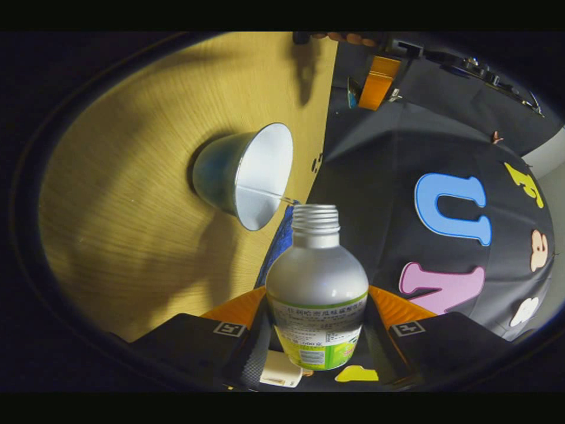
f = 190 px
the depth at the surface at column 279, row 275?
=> 106 millimeters
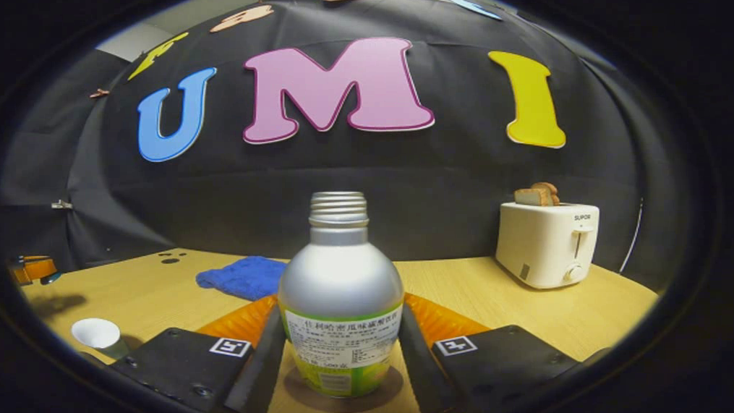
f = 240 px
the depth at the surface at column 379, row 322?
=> 92 millimeters
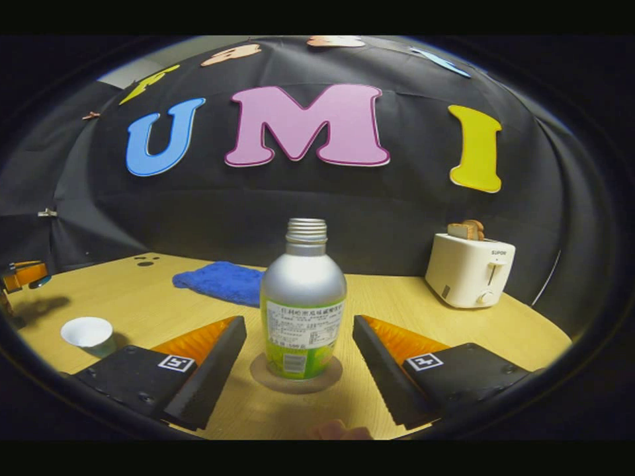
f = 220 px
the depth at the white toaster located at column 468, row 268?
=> 311 millimeters
